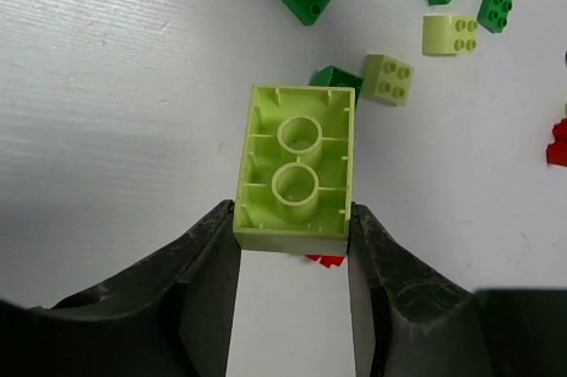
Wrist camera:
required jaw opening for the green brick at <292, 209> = 3.2cm.
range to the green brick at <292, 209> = 13.1cm.
